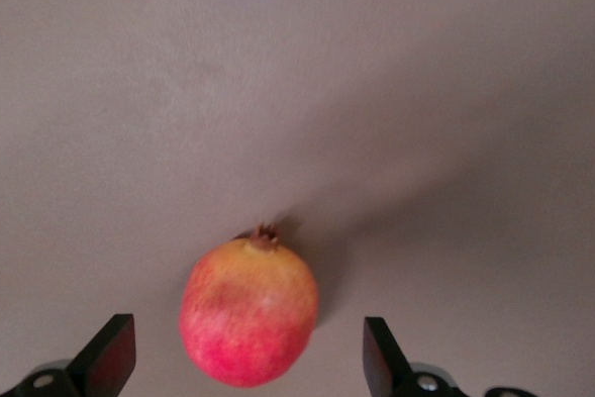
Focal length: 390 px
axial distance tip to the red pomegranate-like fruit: 1.0 inches
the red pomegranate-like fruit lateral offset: Left by 0.1 inches
